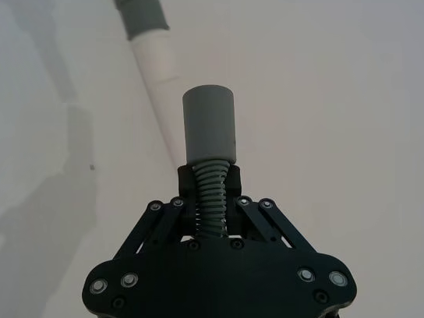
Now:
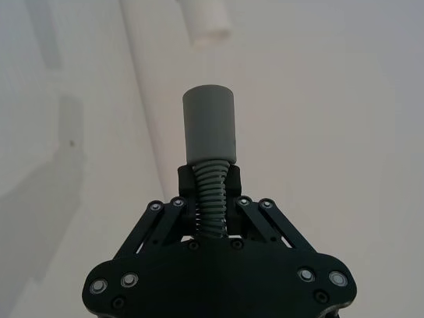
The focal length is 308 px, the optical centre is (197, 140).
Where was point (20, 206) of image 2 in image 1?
[46, 243]
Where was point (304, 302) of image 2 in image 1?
on the gripper
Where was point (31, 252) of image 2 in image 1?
[62, 287]
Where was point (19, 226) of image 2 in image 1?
[48, 263]
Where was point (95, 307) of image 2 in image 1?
on the gripper
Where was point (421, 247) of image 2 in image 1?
out of view
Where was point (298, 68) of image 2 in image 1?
[303, 63]
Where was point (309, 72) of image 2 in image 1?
[316, 66]
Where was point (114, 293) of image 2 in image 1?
on the gripper
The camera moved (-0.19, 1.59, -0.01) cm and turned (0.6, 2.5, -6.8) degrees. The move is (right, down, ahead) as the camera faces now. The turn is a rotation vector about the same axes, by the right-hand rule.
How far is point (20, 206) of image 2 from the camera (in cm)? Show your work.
In image 1: (46, 243)
Lens distortion: small
Corrected for the turn = (46, 243) rotated by (-0.6, -2.5, 6.8) degrees = (17, 229)
Disparity in y = 229 - 206 = 23 px
Pixels from centre = 229 - 140 = 89 px
Depth = (focal length * move down - pixels from centre * move ahead) / disparity = (308 * 1.59 - 89 * (-0.01)) / 23 = (489.72 - (-0.89)) / 23 = 490.61 / 23 = 21.3 cm
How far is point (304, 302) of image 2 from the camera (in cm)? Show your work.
In image 1: it moves with the camera, so can't triangulate
Estimated depth ≈ 9.8 cm
